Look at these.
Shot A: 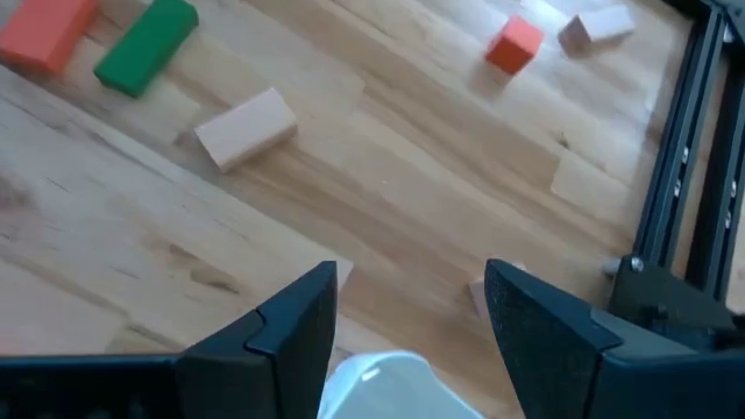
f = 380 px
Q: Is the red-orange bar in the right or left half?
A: left
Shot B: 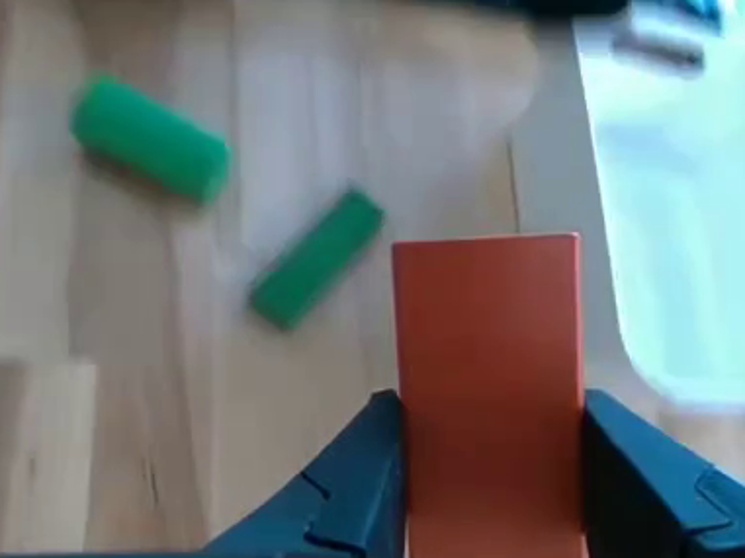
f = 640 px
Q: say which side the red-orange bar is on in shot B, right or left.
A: right
